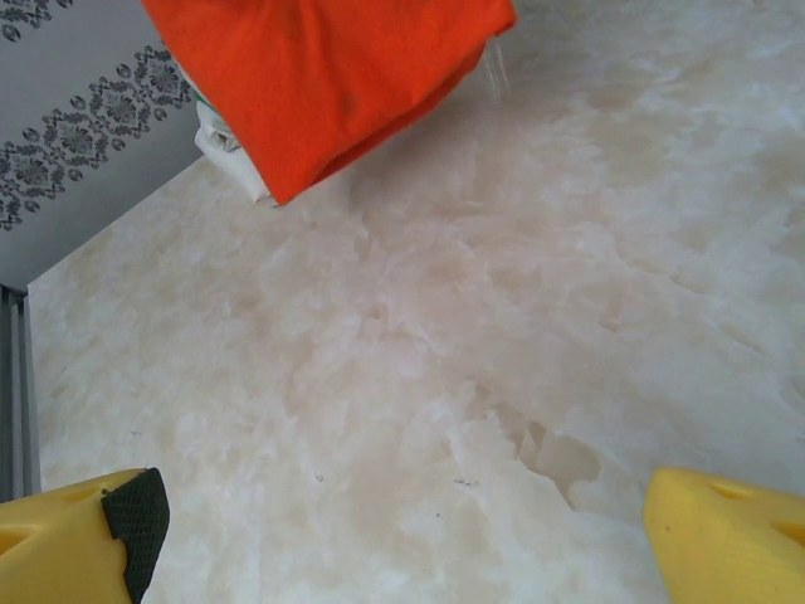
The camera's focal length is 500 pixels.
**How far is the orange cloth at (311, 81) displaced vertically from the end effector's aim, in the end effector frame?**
up 6.6 centimeters

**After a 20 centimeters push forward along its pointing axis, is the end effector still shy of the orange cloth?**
yes

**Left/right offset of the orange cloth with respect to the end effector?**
left 5.5 centimeters

